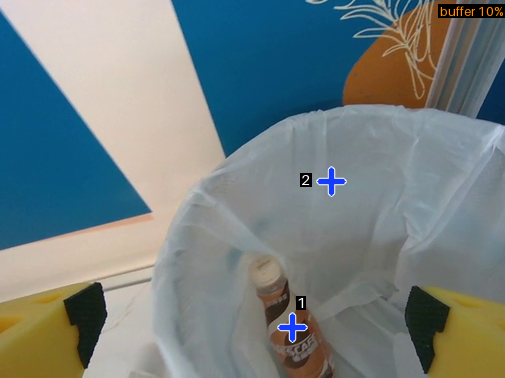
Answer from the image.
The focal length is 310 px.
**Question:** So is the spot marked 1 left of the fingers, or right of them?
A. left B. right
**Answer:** B

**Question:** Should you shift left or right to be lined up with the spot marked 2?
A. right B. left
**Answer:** A

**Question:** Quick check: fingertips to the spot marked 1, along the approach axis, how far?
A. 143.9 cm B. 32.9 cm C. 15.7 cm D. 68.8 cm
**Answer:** C

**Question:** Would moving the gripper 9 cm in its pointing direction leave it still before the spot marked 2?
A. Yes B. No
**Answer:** A

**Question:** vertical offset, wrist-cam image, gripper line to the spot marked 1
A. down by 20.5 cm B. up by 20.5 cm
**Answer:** A

